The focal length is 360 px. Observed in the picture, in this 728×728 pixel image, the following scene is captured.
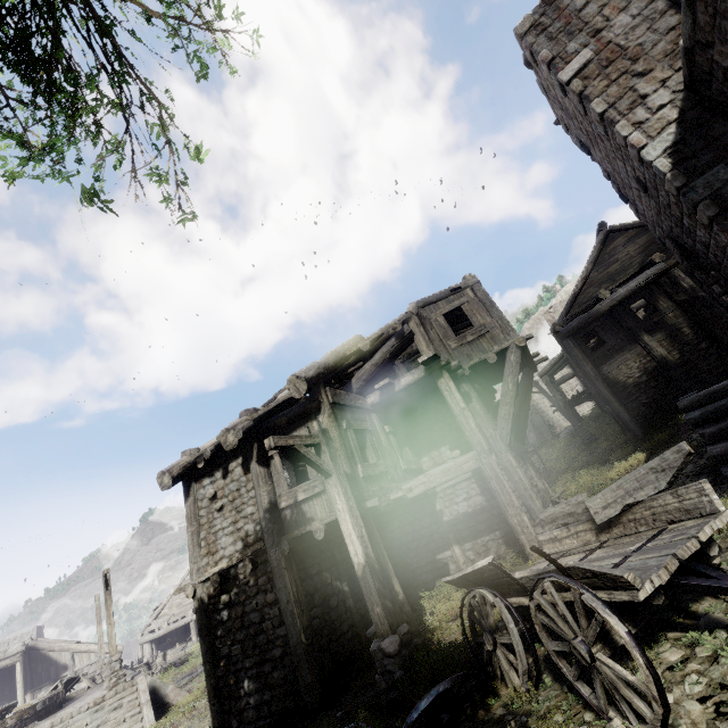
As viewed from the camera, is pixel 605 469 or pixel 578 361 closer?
pixel 605 469

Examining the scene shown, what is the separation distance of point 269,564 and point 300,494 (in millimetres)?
1739

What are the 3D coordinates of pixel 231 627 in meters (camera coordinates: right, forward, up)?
(-3.08, 8.45, -6.12)

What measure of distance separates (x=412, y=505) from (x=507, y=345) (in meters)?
6.05

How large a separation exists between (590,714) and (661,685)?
1067mm

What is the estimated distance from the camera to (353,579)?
13742 mm

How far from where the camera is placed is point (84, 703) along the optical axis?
1558 cm

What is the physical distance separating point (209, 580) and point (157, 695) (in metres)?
12.0

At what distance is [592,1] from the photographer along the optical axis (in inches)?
327

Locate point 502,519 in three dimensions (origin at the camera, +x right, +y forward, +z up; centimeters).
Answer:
(403, 1062, -453)

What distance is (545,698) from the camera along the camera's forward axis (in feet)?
12.7

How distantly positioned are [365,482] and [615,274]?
1653cm

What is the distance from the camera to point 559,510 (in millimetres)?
5574

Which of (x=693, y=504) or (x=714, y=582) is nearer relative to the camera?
(x=714, y=582)

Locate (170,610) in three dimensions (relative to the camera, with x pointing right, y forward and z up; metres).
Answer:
(-18.98, 35.62, -24.10)

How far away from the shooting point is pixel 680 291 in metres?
15.7

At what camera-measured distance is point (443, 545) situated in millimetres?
11242

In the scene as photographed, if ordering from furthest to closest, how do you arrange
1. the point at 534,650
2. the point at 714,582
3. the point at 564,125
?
the point at 564,125 → the point at 534,650 → the point at 714,582

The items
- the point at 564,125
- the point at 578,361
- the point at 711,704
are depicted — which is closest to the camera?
the point at 711,704

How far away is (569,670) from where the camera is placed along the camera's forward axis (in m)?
3.51

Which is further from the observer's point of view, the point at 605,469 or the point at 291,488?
the point at 605,469

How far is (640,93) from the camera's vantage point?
25.0 ft

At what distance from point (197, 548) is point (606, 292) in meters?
17.8
